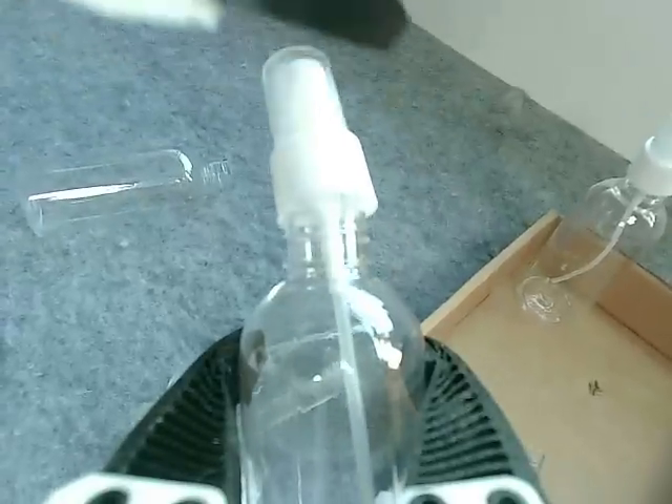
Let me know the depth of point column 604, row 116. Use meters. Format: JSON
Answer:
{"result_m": 0.417}
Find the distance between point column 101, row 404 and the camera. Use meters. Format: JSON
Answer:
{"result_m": 0.214}
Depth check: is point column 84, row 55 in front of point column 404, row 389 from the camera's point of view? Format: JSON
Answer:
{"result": false}
